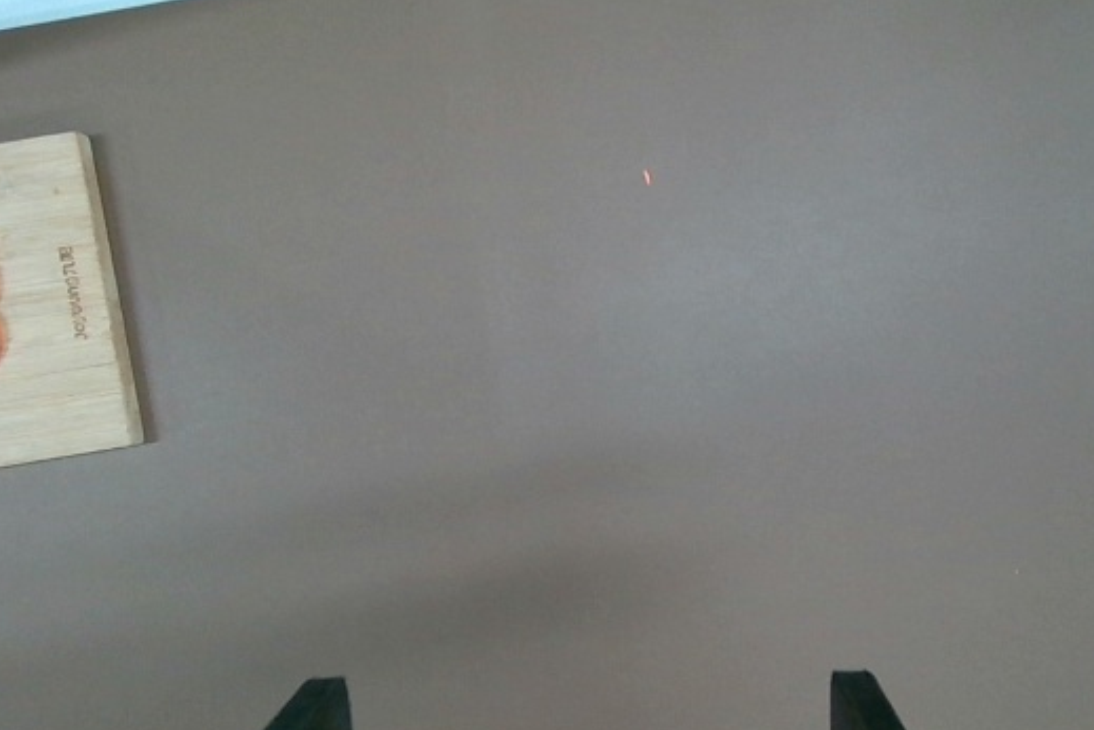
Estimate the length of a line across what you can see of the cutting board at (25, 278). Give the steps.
Real size ≈ 23.5 cm
Opposite edges: (3, 144), (55, 456)
Size in pixels = sqrt((55 - 3)^2 + (456 - 144)^2) = 316 px
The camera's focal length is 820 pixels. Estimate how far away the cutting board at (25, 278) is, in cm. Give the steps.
Distance = focal length * real size / size in pixels = 820 * 23.5 / 316 = 61.0 cm
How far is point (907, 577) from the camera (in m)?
0.622
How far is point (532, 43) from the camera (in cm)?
60.9
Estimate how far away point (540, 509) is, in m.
0.622
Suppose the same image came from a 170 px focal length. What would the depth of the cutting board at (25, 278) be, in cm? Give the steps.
Distance = focal length * real size / size in pixels = 170 * 23.5 / 316 = 12.6 cm
